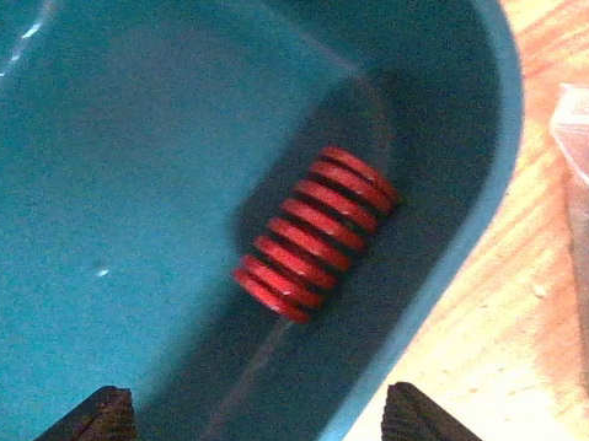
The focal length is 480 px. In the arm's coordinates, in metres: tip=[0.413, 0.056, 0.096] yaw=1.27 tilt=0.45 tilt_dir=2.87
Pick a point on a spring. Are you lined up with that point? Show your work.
Spring: at (315, 234)
Going straight down, the gripper lands at: (266, 332)
Offset right in the picture ≈ 0.016 m
Offset up in the picture ≈ 0.034 m
Picture right, in the arm's axes = (cos(yaw), sin(yaw)) = (cos(1.27), sin(1.27)) = (0.296, 0.955)
Picture up, in the arm's axes = (-sin(yaw), cos(yaw)) = (-0.955, 0.296)
Move = offset right · picture right + offset up · picture up = 0.016 · (0.296, 0.955) + 0.034 · (-0.955, 0.296) = (-0.028, 0.025) m
New position = tip + move = (0.413, 0.056) + (-0.028, 0.025) = (0.385, 0.081) m
Length of the move = √((-0.028)² + 0.025²) = 0.038 m
Lined up (within 0.02 m)? 0.038 ≥ 0.02, so no
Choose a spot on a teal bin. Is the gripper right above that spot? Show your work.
Teal bin: at (14, 198)
Going straight down, the gripper lands at: (266, 332)
Offset right in the picture ≈ -0.090 m
Offset up in the picture ≈ 0.048 m
Picture right, in the arm's axes = (cos(yaw), sin(yaw)) = (cos(1.27), sin(1.27)) = (0.296, 0.955)
Picture up, in the arm's axes = (-sin(yaw), cos(yaw)) = (-0.955, 0.296)
Move = offset right · picture right + offset up · picture up = -0.090 · (0.296, 0.955) + 0.048 · (-0.955, 0.296) = (-0.072, -0.072) m
New position = tip + move = (0.413, 0.056) + (-0.072, -0.072) = (0.341, -0.016) m
Length of the move = √((-0.072)² + (-0.072)²) = 0.102 m
Lined up (within 0.02 m)? 0.102 ≥ 0.02, so no
